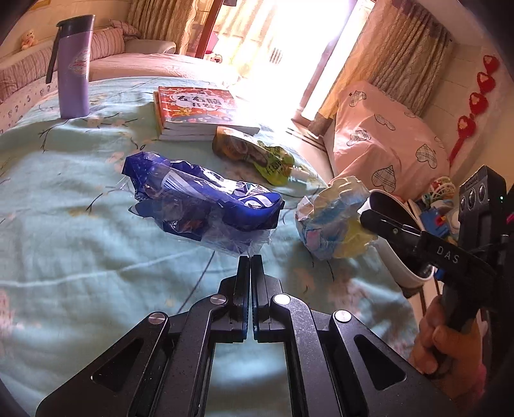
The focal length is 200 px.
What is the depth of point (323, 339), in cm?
6.1
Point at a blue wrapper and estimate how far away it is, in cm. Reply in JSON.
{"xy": [206, 199], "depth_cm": 9.9}
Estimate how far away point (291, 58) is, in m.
2.514
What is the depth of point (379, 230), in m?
0.147
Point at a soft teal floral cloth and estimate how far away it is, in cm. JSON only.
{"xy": [80, 225], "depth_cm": 13.6}
